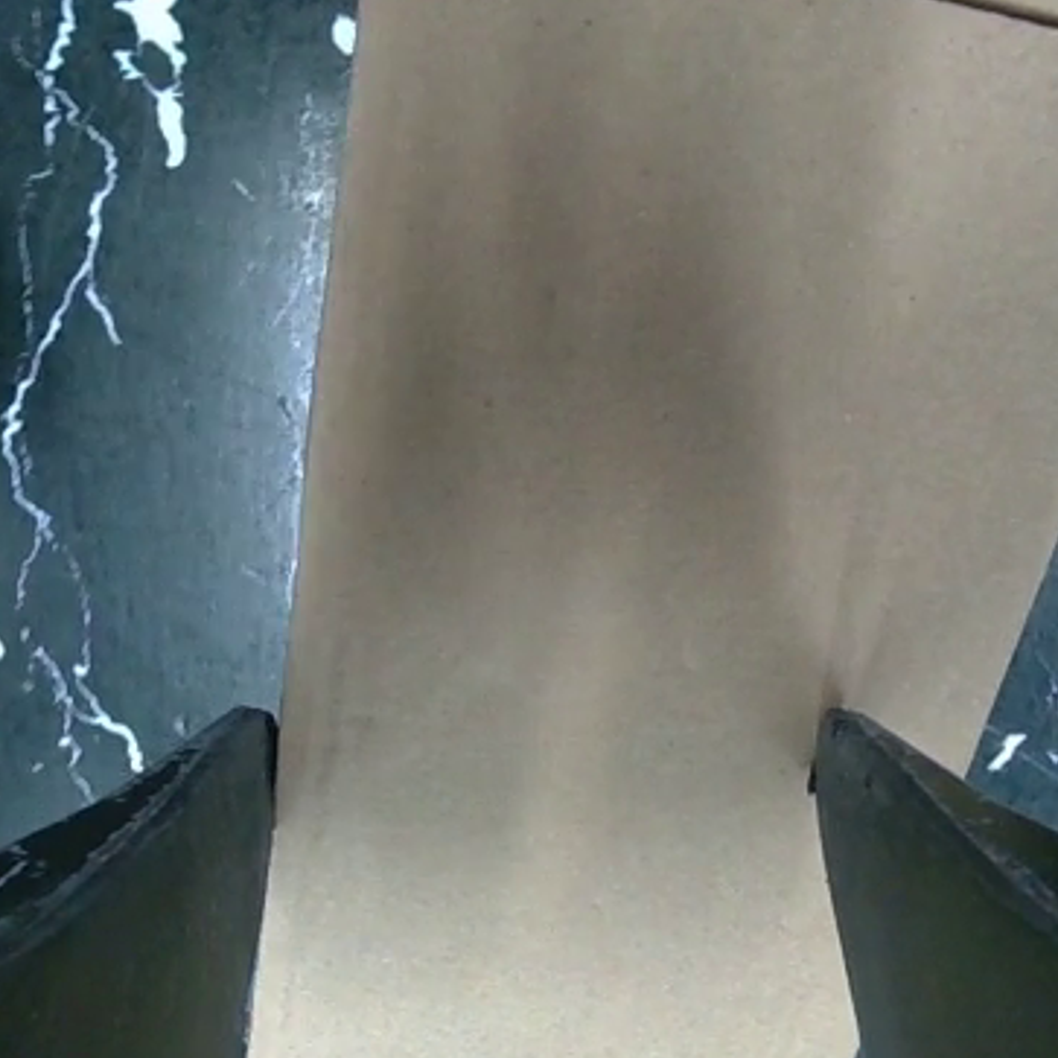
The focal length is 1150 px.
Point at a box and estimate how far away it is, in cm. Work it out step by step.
Pixel: (747, 558)
Opposite edges: (305, 513), (1031, 599)
Apparent size = √((1031 - 305)² + (599 - 513)²) = 731 px
Physical size ≈ 9.0 cm
Depth = focal length × physical size / apparent size = 1150 × 9.0 / 731 = 14.2 cm
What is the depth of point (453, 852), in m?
0.150
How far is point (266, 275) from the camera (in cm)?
18.9
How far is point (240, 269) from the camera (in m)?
0.189
